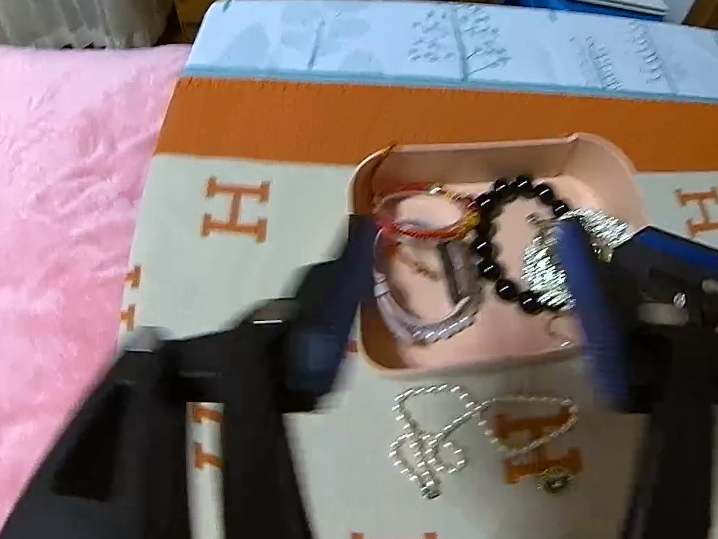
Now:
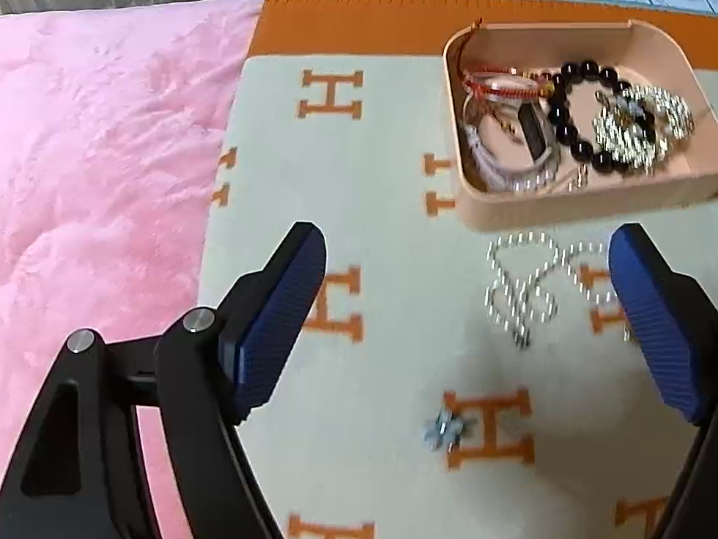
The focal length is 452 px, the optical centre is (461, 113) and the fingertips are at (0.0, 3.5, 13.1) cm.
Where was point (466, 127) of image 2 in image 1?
[373, 270]
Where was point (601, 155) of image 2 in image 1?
[528, 297]
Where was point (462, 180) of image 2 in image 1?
[365, 328]
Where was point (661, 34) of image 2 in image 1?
[605, 147]
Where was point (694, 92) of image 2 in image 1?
[638, 215]
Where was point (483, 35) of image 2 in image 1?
[397, 157]
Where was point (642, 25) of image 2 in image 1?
[585, 138]
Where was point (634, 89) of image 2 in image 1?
[572, 211]
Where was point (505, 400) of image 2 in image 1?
out of view
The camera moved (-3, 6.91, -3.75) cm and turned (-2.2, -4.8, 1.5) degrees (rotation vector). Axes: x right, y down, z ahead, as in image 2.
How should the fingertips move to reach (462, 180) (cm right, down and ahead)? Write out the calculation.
Same point in image 1: (365, 328)
Lens distortion: too large to triangulate
Depth ≈ 23.1 cm
Right of the camera = (x − centre x) × depth ÷ focal length = (462 − 461) × 23.1 ÷ 452 = 0.1 cm
Down from the camera = (y − centre y) × depth ÷ focal length = (180 − 113) × 23.1 ÷ 452 = 3.4 cm
Offset = (right, down, depth) − fingertips = (0.1, 3.4, 23.1) − (0.0, 3.5, 13.1) = (0.1, -0.1, 10.0) cm
Is that point where the fingertips would close? no
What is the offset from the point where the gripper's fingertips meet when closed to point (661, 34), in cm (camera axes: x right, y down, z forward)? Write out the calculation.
Same point in image 1: (605, 147)
Lens distortion: too large to triangulate
Depth ≈ 31.3 cm
Right of the camera ≈ 15.0 cm
Down from the camera ≈ -5.9 cm
Offset = (right, down, depth) − fingertips = (15.0, -5.9, 31.3) − (0.0, 3.5, 13.1) = (15.0, -9.4, 18.2) cm
Is that point where the fingertips would close? no
